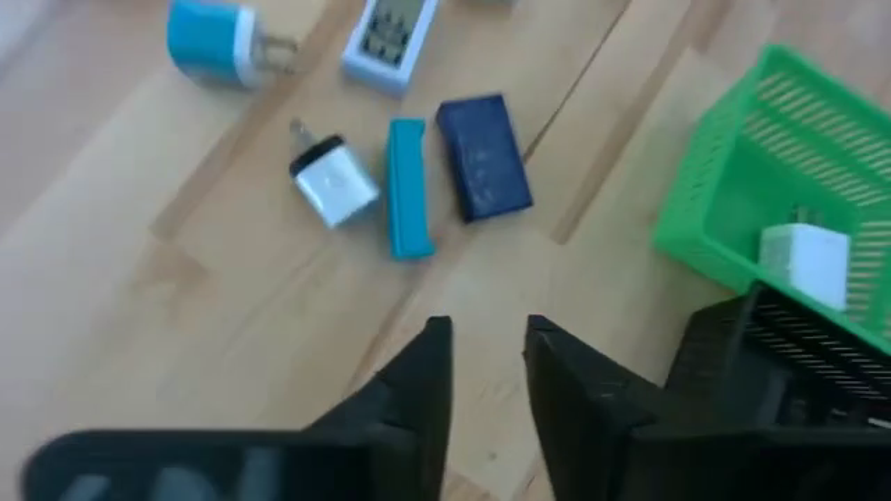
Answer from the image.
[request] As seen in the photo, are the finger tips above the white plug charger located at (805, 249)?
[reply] nope
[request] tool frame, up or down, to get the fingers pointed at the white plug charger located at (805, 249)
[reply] down
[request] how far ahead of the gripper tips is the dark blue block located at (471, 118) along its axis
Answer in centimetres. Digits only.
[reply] 13.9
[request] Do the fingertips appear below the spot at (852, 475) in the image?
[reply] nope
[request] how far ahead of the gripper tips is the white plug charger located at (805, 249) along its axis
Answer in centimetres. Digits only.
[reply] 13.2
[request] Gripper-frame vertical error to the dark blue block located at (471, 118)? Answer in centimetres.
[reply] 4.2 up
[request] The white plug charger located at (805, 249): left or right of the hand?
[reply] right
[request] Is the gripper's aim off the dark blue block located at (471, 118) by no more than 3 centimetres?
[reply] nope
